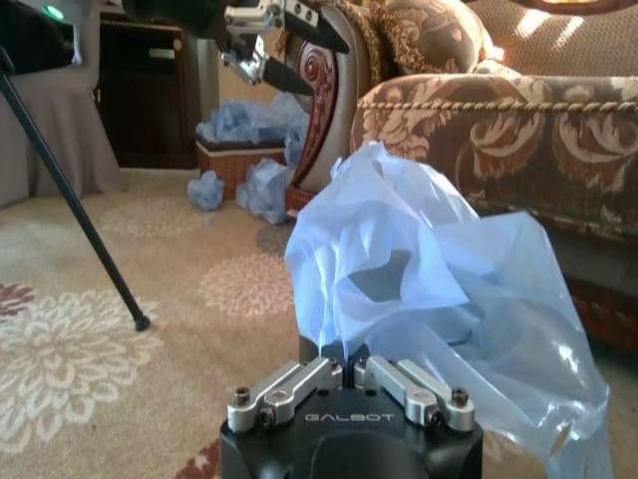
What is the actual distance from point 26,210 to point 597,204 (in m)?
1.89

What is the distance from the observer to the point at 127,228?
1241 millimetres

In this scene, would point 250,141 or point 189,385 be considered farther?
point 250,141

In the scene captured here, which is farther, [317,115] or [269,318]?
[317,115]

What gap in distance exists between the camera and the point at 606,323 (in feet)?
2.21

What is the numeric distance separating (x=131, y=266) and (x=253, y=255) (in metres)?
0.38

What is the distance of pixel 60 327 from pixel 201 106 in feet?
6.22

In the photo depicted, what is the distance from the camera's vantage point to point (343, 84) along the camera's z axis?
0.97 metres

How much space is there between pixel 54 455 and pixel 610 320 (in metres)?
1.04

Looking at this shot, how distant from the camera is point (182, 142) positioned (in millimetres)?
2218

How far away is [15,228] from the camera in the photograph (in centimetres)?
118.0

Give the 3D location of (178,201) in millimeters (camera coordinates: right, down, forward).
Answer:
(-685, -161, 1547)

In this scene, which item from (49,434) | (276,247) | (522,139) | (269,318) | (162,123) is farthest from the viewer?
(162,123)

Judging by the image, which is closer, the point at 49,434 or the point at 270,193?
the point at 49,434

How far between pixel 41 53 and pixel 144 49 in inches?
25.52

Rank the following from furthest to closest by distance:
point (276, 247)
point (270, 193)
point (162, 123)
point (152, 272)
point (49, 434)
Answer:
point (162, 123) → point (270, 193) → point (276, 247) → point (152, 272) → point (49, 434)

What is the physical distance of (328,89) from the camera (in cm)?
100.0

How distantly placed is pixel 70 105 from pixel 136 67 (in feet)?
1.94

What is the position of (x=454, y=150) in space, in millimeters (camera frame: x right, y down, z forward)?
(302, -164, 739)

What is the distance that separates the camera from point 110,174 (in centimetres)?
161.1

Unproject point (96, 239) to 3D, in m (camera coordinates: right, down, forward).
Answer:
(-0.490, -0.012, 0.698)

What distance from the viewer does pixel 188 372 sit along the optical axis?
2.174ft

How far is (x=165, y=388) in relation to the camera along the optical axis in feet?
2.04
